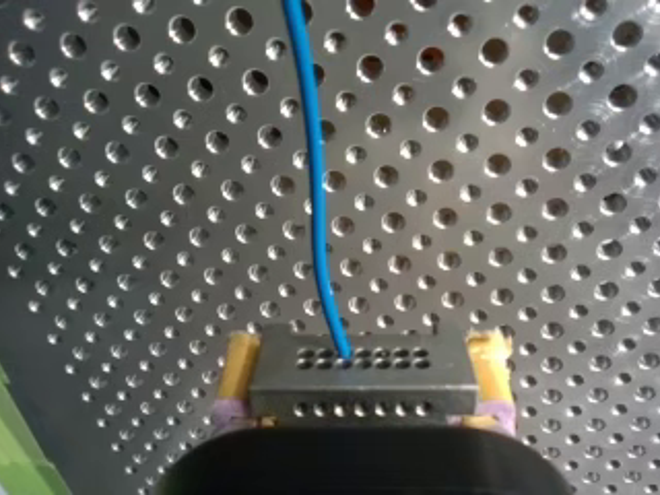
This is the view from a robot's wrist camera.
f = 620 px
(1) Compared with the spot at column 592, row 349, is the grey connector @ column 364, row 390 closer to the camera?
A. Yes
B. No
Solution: A
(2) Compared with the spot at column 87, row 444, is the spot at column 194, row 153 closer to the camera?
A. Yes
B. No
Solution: A
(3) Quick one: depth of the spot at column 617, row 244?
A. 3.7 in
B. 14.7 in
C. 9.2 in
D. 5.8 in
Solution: C
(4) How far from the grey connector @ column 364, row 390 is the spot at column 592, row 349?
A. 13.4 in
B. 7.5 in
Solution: B
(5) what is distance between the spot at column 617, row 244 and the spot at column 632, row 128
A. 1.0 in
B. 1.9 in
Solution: B
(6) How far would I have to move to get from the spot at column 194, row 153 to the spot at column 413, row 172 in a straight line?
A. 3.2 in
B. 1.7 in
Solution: A
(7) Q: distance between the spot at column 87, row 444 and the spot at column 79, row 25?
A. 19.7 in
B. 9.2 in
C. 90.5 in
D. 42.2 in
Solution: B
